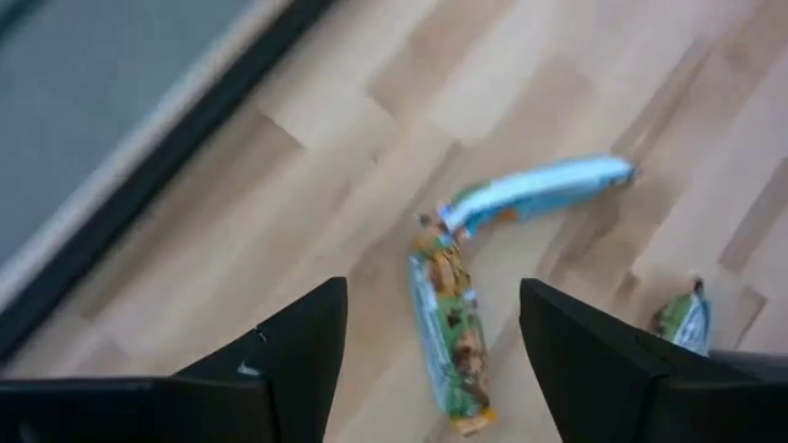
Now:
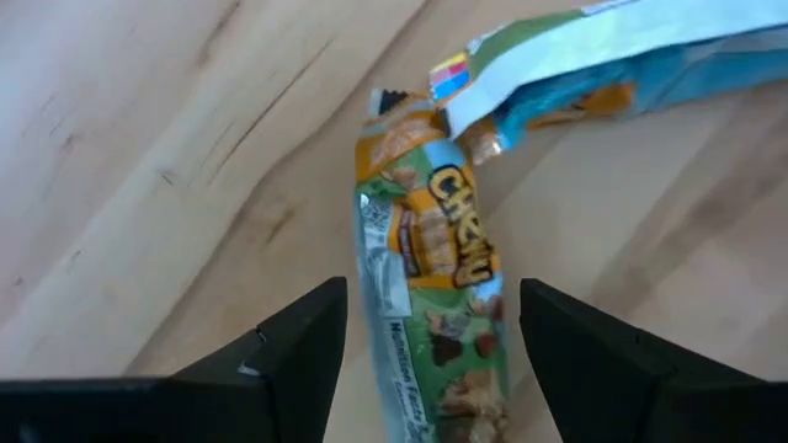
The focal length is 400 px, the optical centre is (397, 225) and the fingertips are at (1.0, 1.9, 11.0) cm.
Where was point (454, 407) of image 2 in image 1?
[460, 348]
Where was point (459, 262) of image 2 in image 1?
[456, 283]
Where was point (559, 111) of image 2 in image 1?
[488, 222]
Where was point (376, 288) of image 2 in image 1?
[421, 298]
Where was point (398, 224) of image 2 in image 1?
[430, 268]
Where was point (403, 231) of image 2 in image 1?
[432, 271]
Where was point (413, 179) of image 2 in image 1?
[435, 249]
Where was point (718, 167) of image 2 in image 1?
[565, 241]
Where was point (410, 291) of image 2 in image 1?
[436, 297]
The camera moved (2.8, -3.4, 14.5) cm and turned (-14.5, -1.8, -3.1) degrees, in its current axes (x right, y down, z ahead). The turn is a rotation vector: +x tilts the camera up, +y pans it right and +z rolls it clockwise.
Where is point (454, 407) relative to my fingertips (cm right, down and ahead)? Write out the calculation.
Match in image 1: (460, 348)
Lens distortion: small
Without the rotation = (460, 348) rotated by (14.5, 1.8, 3.1) degrees = (466, 247)
Disparity in y = 247 - 407 = -160 px
Pixels from centre = 247 - 225 = 22 px
Depth = (focal length * move down - pixels from centre * move ahead) / disparity = (400 * (-3.4) - 22 * 14.5) / (-160) = (-1360 - 319) / (-160) = -1679 / (-160) = 10.5 cm
Right of the camera = (x - centre x) * depth / focal length = (454 - 397) * 10.5 / 400 = 1.5 cm
Down from the camera = (y - centre y) * depth / focal length = (407 - 225) * 10.5 / 400 = 4.8 cm
Offset = (right, down, depth) - fingertips = (1.5, 4.8, 10.5) - (1.0, 1.9, 11.0) = (0.5, 2.9, -0.5) cm
Would the fingertips close on that exact spot? no
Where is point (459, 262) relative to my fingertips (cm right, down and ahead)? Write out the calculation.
Match in image 1: (456, 283)
Lens distortion: small
Without the rotation = (456, 283) rotated by (14.5, 1.8, 3.1) degrees = (468, 185)
Disparity in y = 185 - 262 = -77 px
Pixels from centre = 185 - 225 = -40 px
Depth = (focal length * move down - pixels from centre * move ahead) / disparity = (400 * (-3.4) - (-40) * 14.5) / (-77) = (-1360 - (-580)) / (-77) = -780 / (-77) = 10.1 cm
Right of the camera = (x - centre x) * depth / focal length = (459 - 397) * 10.1 / 400 = 1.6 cm
Down from the camera = (y - centre y) * depth / focal length = (262 - 225) * 10.1 / 400 = 0.9 cm
Offset = (right, down, depth) - fingertips = (1.6, 0.9, 10.1) - (1.0, 1.9, 11.0) = (0.6, -1.0, -0.9) cm
Would the fingertips close on that exact spot? maybe
